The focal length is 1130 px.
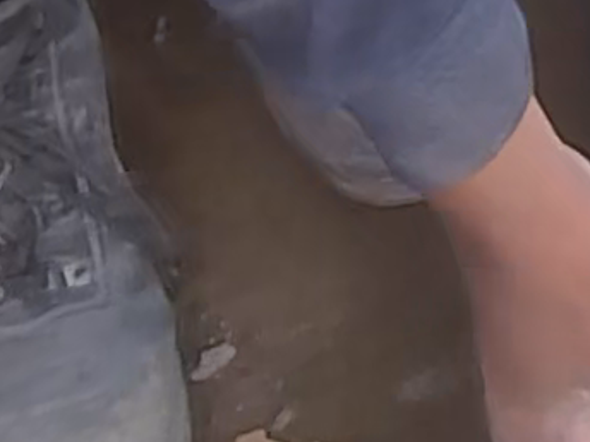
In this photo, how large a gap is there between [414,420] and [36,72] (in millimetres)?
212

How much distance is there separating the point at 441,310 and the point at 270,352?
3.10 inches

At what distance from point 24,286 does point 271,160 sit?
14.8cm

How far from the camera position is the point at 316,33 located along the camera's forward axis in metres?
0.279

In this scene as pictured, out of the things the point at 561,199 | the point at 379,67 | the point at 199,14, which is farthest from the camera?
the point at 199,14

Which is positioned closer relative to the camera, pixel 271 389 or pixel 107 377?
pixel 107 377

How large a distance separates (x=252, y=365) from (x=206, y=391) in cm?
2.3

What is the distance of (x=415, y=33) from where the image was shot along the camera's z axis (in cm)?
28.7

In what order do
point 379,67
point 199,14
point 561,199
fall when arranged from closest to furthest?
point 379,67 < point 561,199 < point 199,14

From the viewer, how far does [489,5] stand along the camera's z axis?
300mm

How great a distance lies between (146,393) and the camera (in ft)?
1.418

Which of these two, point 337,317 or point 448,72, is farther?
point 337,317

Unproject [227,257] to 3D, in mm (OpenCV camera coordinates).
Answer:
(-31, 17, 528)

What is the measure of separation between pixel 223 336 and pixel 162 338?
0.054m

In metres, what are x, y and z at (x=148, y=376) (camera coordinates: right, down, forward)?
(-0.056, 0.059, 0.438)

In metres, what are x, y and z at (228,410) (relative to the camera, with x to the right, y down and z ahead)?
(-0.029, 0.083, 0.496)

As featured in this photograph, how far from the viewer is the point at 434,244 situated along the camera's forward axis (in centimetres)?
50.6

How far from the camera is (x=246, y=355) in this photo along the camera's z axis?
508 millimetres

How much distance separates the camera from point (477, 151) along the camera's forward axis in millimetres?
309

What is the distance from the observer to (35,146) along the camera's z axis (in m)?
0.431

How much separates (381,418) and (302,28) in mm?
240

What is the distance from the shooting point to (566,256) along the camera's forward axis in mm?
325
